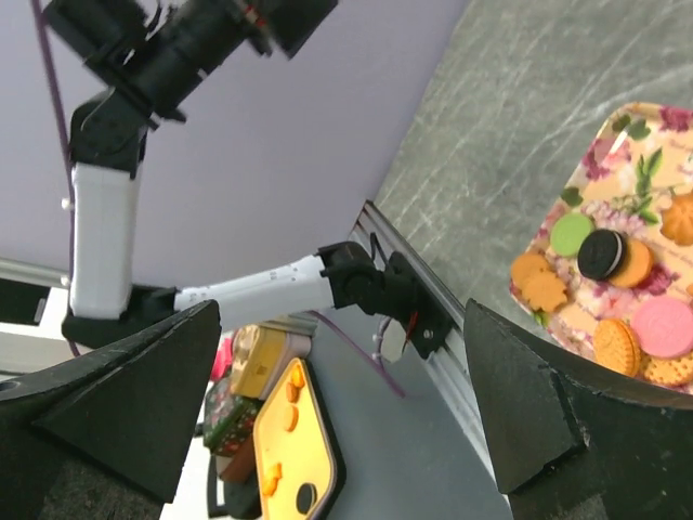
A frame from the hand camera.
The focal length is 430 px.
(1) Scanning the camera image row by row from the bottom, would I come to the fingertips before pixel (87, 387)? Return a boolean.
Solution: False.
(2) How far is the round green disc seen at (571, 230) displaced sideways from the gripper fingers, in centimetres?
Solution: My estimate is 21.2 centimetres right.
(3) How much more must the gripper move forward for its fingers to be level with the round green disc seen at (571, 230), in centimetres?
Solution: About 20.1 centimetres.
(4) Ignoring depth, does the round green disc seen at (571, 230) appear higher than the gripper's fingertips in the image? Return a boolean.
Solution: True.
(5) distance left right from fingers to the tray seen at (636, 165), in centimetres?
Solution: I'd say 25.2 centimetres right.
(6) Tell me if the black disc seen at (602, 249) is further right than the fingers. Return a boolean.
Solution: true
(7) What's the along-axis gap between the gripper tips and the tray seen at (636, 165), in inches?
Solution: About 8.7 inches, forward only.
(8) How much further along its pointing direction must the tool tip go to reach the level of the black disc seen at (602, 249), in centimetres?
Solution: 15.6 centimetres or so.
